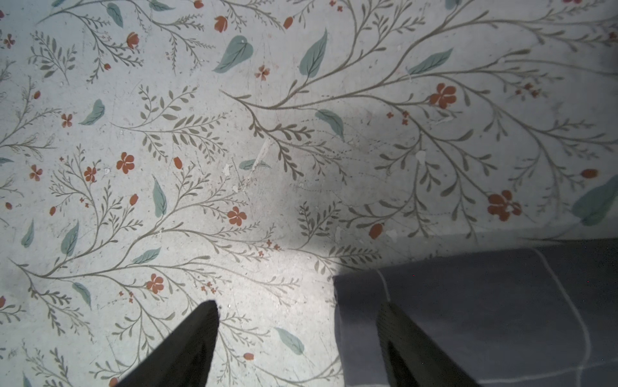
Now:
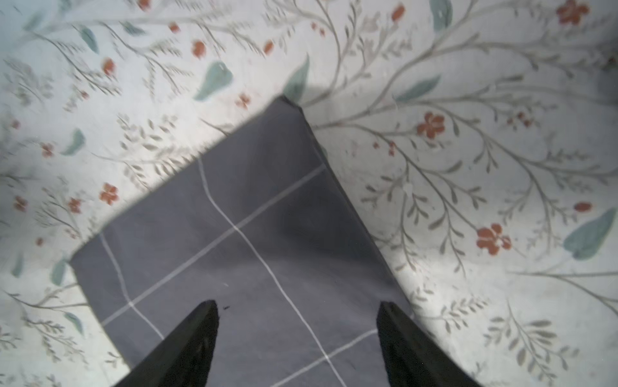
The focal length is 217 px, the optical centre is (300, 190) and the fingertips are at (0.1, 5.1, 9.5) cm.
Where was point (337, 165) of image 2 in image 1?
[351, 134]
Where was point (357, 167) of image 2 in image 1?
[372, 136]
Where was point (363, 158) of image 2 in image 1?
[377, 127]
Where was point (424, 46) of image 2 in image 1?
[436, 23]
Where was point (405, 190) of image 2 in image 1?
[418, 158]
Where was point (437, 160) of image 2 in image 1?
[449, 128]
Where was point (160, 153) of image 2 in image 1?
[178, 123]
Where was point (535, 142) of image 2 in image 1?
[543, 111]
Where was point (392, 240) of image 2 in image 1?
[405, 207]
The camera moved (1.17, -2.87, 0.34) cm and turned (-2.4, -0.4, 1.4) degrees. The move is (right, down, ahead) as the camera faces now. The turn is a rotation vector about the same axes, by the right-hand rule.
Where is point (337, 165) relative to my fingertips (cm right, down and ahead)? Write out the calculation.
In image 1: (351, 134)
Lens distortion: small
With the camera's turn undone = (351, 134) rotated by (2.4, 0.4, -1.4) degrees = (352, 123)
Parallax in y = 123 − 165 = -42 px
Pixels from centre = 123 − 190 = -67 px
Depth = (focal length × move down − pixels from centre × move ahead) ÷ parallax = (217 × (-2.87) − (-67) × 0.34) ÷ (-42) = (-622.79 − (-22.78)) ÷ (-42) = -600.01 ÷ (-42) = 14.3 cm
Right of the camera ≈ 2.4 cm
Down from the camera ≈ -1.5 cm
From the fingertips = (right, down, depth) − fingertips = (2.4, -1.5, 14.3) − (0.1, 5.1, 9.5) = (2.3, -6.6, 4.8) cm
Between the fingers? no
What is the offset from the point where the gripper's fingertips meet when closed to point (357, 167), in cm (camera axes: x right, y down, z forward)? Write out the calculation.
In image 1: (372, 136)
Lens distortion: small
With the camera's turn undone = (372, 136) rotated by (2.4, 0.4, -1.4) degrees = (373, 124)
Parallax in y = 124 − 167 = -43 px
Pixels from centre = 124 − 190 = -66 px
Depth = (focal length × move down − pixels from centre × move ahead) ÷ parallax = (217 × (-2.87) − (-66) × 0.34) ÷ (-43) = (-622.79 − (-22.44)) ÷ (-43) = -600.35 ÷ (-43) = 14.0 cm
Right of the camera = (x − centre x) × depth ÷ focal length = (357 − 300) × 14.0 ÷ 217 = 3.7 cm
Down from the camera = (y − centre y) × depth ÷ focal length = (167 − 190) × 14.0 ÷ 217 = -1.5 cm
From the fingertips = (right, down, depth) − fingertips = (3.7, -1.5, 14.0) − (0.1, 5.1, 9.5) = (3.6, -6.6, 4.5) cm
Between the fingers? no
